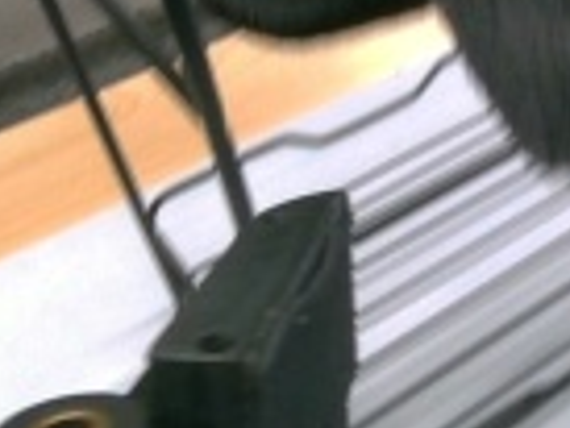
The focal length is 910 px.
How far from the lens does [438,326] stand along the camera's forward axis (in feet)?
1.146

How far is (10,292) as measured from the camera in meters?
0.390

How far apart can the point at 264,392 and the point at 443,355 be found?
278 millimetres

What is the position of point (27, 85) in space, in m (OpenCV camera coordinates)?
(-0.369, -0.193, 1.463)

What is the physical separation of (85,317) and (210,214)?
65mm

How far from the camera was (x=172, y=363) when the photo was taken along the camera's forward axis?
2.90 inches

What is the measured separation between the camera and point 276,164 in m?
0.417

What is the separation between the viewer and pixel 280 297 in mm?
82

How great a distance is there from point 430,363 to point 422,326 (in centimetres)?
1.7

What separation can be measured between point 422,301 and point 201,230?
0.099 m

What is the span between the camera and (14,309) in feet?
1.261

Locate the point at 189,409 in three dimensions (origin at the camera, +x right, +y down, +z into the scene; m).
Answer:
(-0.007, 0.015, 0.074)

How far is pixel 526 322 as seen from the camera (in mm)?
344

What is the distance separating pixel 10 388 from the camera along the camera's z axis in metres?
0.360

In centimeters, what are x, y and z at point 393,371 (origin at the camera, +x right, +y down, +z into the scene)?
(4.1, 5.9, 34.0)

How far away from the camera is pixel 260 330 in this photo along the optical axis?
0.250 feet
